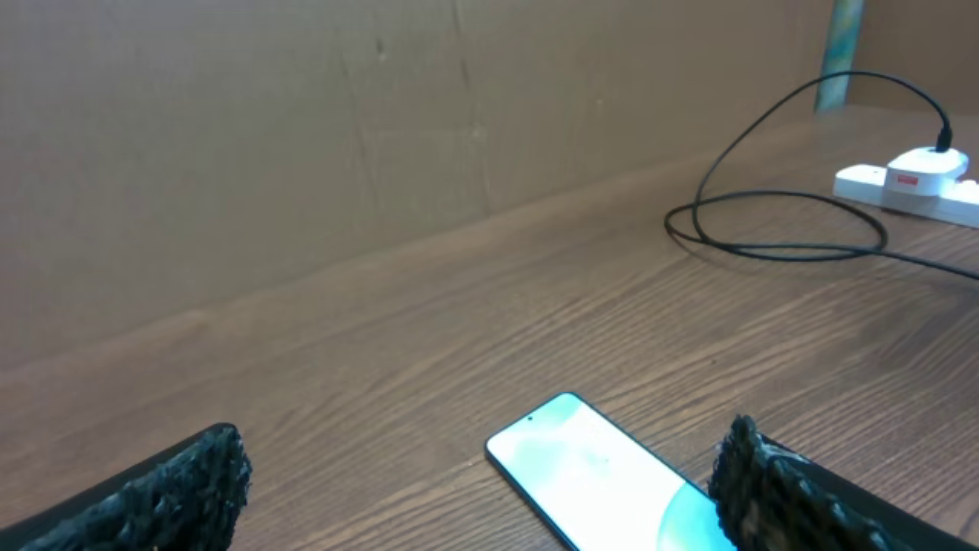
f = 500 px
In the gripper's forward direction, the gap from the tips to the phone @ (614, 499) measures 11.7 cm.
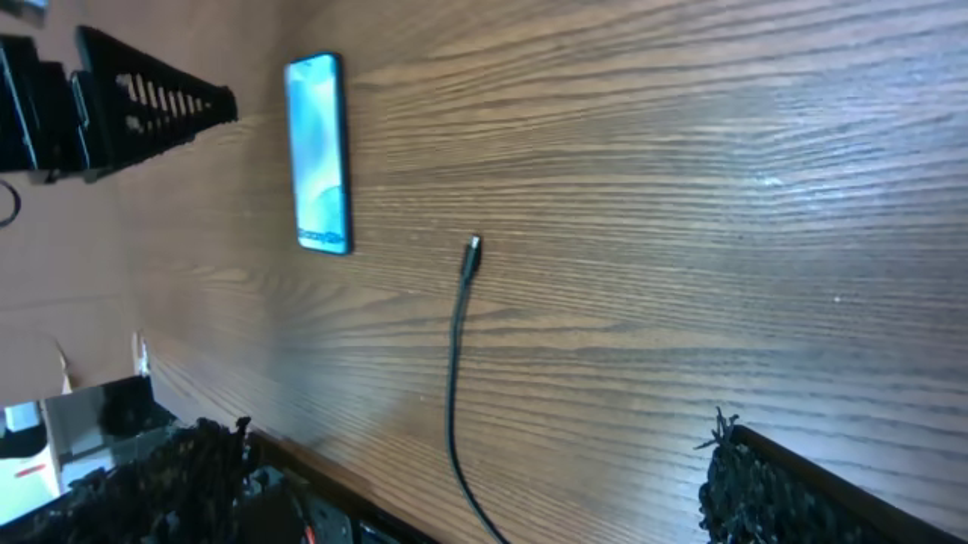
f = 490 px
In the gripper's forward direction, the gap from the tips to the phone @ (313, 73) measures 34.9 cm.
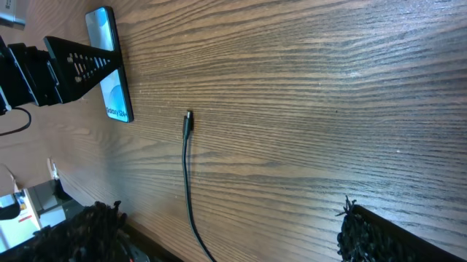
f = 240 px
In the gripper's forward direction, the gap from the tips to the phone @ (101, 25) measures 28.1 cm.
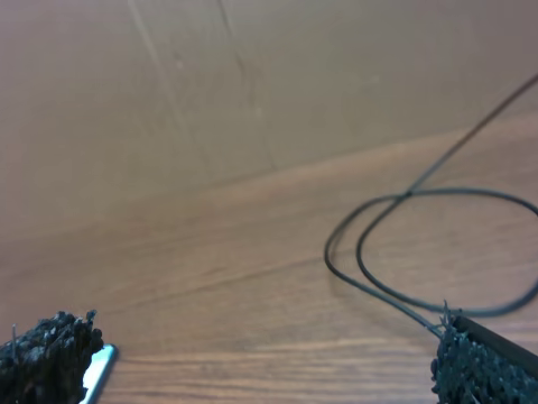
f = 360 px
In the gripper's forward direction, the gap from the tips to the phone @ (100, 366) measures 18.1 cm.
